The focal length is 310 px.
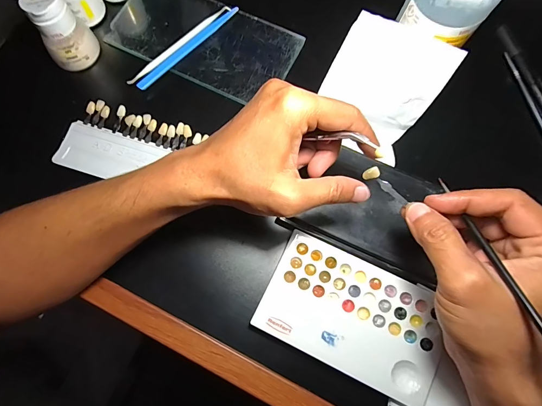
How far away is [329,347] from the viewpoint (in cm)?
25.4

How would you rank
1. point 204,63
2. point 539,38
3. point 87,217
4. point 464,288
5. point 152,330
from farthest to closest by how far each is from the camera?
point 539,38 > point 204,63 > point 152,330 > point 87,217 > point 464,288

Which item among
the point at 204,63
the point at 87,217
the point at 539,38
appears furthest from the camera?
the point at 539,38

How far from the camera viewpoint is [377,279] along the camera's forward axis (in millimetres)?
276

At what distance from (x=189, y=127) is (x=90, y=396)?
1090 mm

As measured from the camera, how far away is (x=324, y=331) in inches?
10.18

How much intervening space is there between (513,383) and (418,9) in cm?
26.2

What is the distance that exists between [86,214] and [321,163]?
0.175m

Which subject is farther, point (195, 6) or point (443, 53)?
point (195, 6)

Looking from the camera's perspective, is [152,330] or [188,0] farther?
[188,0]

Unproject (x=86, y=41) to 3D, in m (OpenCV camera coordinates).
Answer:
(-0.190, -0.164, 0.316)

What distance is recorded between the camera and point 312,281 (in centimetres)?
27.2

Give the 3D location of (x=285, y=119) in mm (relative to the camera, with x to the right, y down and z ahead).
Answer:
(8, -52, 202)

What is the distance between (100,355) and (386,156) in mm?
1113

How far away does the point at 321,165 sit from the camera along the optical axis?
246 millimetres

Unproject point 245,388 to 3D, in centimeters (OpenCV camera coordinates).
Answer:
(-2.2, 15.4, 24.6)

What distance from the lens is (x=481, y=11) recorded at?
239 millimetres

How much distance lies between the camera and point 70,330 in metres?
0.916

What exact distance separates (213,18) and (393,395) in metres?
0.405

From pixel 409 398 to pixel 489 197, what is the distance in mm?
168

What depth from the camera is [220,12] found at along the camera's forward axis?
35.2cm

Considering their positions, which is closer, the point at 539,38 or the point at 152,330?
the point at 152,330

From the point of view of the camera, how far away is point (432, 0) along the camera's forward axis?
24.2 centimetres
